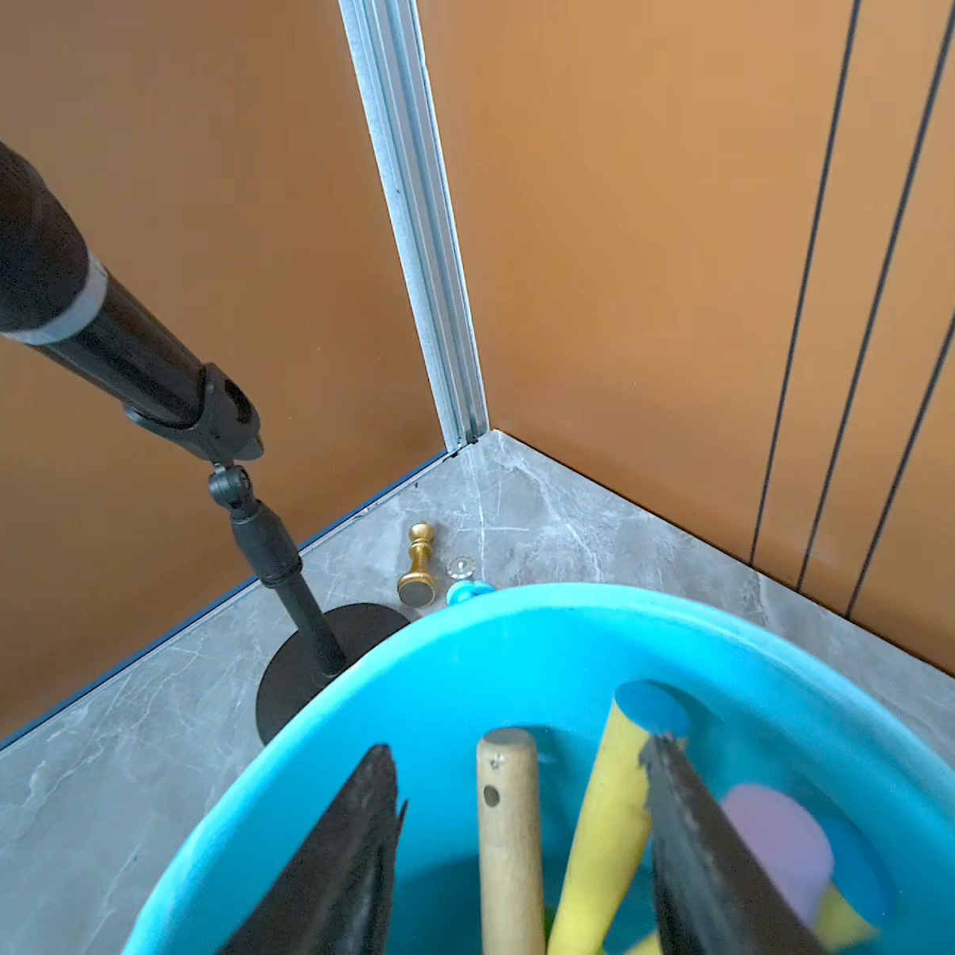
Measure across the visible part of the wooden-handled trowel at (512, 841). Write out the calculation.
Real span ≈ 2.2 cm
Edge pixels: (478, 843), (540, 841)
Span in the image = √((540 - 478)² + (843 - 841)²) = 62 px
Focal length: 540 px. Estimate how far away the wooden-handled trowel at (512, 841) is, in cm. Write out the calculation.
Depth = focal length × real span / span in the image = 540 × 2.2 / 62 = 19.2 cm
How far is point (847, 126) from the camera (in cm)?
25.4
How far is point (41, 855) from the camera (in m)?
0.32
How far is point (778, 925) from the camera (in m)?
0.06
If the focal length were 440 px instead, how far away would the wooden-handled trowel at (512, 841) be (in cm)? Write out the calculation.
Depth = focal length × real span / span in the image = 440 × 2.2 / 62 = 15.6 cm
